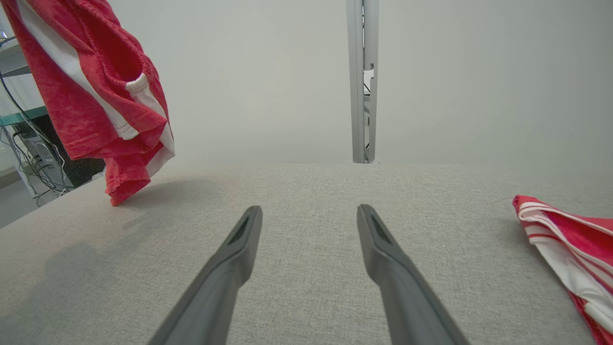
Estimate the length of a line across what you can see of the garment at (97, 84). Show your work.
Actual size ≈ 12.2 cm
Opposite edges: (46, 107), (151, 62)
Apparent size = √((151 − 46)² + (107 − 62)²) = 114 px
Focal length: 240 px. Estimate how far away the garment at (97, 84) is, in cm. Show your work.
Distance = focal length × actual size / apparent size = 240 × 12.2 / 114 = 25.7 cm
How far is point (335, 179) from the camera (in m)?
0.369
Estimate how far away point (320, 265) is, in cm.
22.2
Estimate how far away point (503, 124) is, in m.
0.563
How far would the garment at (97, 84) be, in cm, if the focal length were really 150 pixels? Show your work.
Distance = focal length × actual size / apparent size = 150 × 12.2 / 114 = 16.1 cm
